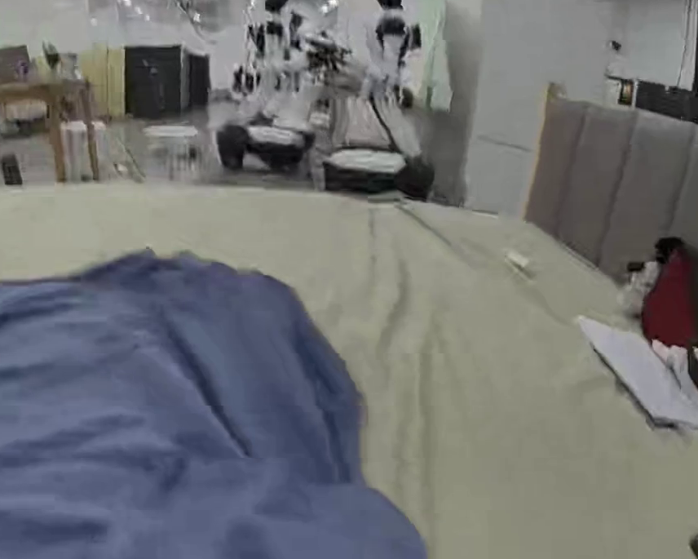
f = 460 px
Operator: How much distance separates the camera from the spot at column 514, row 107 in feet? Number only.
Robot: 9.8
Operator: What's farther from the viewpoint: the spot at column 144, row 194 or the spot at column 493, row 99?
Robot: spot at column 493, row 99
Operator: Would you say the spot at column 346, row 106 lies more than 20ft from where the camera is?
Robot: no
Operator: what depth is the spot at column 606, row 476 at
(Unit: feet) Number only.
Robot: 1.2
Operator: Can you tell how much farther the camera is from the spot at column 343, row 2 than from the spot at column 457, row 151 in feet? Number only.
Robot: 6.4
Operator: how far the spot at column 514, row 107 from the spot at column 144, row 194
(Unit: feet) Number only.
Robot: 9.1
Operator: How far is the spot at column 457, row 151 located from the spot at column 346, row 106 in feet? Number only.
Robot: 3.4
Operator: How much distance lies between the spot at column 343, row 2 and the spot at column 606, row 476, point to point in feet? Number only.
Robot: 19.8
